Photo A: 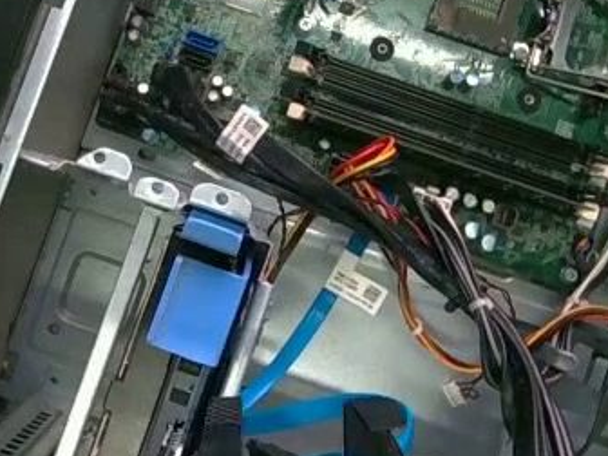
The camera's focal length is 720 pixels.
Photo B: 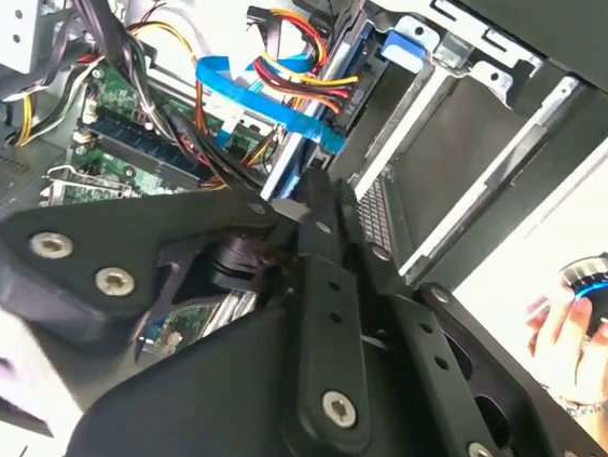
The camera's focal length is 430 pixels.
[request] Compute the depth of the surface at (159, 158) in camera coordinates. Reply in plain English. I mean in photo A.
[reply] Depth: 34.6 cm.
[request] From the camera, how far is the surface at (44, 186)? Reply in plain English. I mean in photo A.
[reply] The camera is 31.1 cm from the surface at (44, 186).
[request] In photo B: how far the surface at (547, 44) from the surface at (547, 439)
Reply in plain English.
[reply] Roughly 12.8 cm.
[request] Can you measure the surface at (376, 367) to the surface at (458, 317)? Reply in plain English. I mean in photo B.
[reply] 3.6 cm
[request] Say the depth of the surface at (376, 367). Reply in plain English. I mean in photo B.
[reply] Around 8.7 cm.
